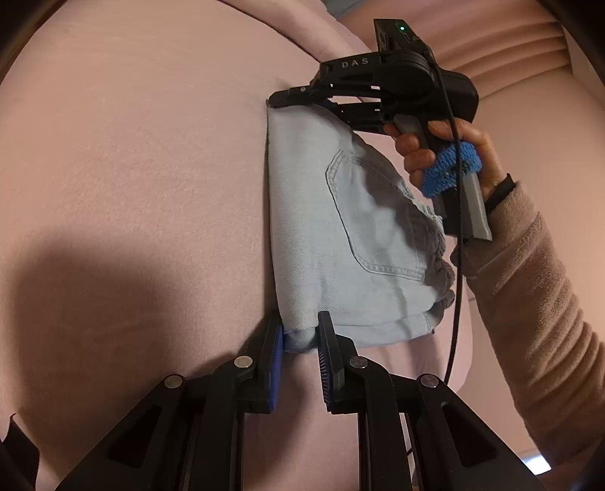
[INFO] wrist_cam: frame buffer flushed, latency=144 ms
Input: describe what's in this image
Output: A gripper's black jaws and a second hand-held gripper marked DAS are holding a light blue denim garment over a pink fabric surface.
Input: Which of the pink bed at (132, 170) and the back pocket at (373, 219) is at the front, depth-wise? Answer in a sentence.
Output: Looking at the pink bed at (132, 170) and the back pocket at (373, 219), what sits nearer the lens is the pink bed.
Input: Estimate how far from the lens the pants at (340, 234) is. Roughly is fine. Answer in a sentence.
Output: By my estimate, the pants at (340, 234) are 15 centimeters from the camera.
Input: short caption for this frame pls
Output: Two grippers handling light blue denim on pink fabric
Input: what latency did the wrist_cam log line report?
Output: It reported a latency of 144 ms.
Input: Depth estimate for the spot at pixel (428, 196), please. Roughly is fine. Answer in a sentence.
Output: The image puts the spot at pixel (428, 196) at a depth of 15 centimeters.
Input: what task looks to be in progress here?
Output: Someone seems to be folding or straightening a piece of clothing with two grippers.
